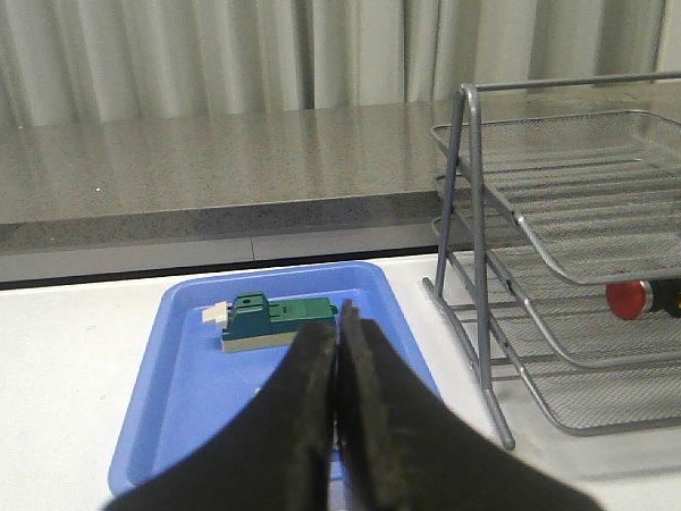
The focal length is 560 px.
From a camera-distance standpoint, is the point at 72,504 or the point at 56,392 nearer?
the point at 72,504

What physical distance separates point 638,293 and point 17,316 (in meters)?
0.670

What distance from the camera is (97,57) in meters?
1.196

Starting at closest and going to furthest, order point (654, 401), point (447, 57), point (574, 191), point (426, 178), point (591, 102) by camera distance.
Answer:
point (654, 401) → point (574, 191) → point (426, 178) → point (591, 102) → point (447, 57)

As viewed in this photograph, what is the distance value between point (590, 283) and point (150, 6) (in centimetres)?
111.0

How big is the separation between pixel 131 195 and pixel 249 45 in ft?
1.943

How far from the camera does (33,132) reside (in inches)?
47.32

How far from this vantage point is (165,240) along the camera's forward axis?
2.421 ft

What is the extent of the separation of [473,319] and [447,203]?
0.135 m

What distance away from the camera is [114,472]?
41.7 cm

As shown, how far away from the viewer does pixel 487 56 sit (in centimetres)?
131.1

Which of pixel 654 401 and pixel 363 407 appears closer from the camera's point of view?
pixel 363 407

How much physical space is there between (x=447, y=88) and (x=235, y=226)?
762 millimetres

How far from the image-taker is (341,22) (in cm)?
122.5

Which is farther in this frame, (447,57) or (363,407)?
(447,57)

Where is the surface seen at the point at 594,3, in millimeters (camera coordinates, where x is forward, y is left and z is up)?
(1241, -570, 565)

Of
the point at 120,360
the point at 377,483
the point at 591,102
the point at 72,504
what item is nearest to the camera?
the point at 377,483

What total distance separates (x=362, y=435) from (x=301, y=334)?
0.034 m

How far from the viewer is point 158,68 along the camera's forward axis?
121.9cm

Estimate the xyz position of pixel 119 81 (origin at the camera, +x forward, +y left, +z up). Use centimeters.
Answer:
(124.6, 50.0, 39.5)

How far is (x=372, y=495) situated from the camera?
0.212 feet

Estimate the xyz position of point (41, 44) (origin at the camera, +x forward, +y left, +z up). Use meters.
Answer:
(1.182, 0.644, 0.454)

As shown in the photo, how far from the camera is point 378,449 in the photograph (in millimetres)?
69
